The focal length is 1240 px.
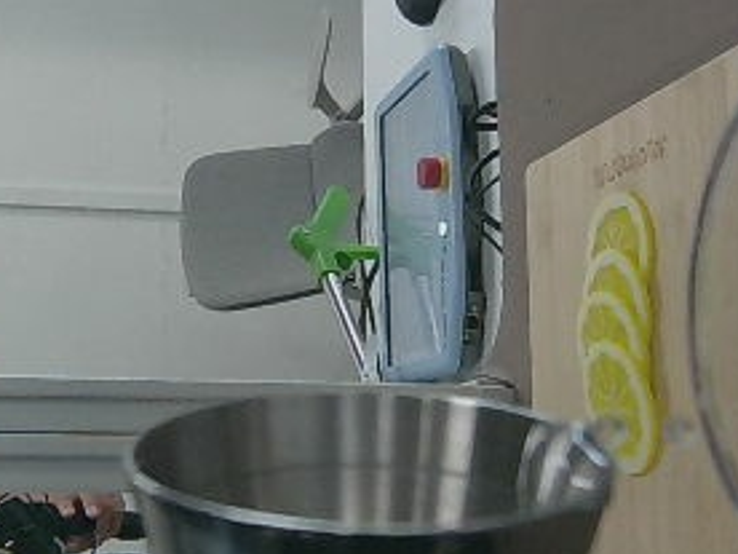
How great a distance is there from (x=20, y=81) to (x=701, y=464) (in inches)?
90.42

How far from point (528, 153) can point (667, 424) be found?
23.5 centimetres

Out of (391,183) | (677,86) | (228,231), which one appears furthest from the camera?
(228,231)

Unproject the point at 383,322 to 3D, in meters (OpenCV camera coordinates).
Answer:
(0.014, 0.046, 1.260)

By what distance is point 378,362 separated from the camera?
1.255 meters

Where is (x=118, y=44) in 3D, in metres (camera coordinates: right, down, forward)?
(-0.541, -0.504, 2.647)

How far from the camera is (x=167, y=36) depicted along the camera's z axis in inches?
105.41

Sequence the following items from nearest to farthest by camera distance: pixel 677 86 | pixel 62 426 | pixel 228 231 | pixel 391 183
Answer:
pixel 677 86, pixel 62 426, pixel 391 183, pixel 228 231

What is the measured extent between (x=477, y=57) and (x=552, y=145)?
41.9 centimetres

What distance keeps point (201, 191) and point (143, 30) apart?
2.053 feet

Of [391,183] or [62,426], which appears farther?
[391,183]

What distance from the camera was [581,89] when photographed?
0.662 meters

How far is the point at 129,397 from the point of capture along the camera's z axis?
66.6 cm

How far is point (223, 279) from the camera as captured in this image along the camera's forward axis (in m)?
2.048

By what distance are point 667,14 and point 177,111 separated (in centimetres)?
217.1

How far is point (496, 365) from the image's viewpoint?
74.2 centimetres

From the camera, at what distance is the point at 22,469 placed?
2.133 feet

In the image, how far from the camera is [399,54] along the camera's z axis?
133.9 cm

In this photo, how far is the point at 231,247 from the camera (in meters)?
2.100

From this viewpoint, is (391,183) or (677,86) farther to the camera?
(391,183)

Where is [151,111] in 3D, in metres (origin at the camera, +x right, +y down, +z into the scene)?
(-0.470, -0.358, 2.647)

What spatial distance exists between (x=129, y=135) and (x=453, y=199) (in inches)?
66.17
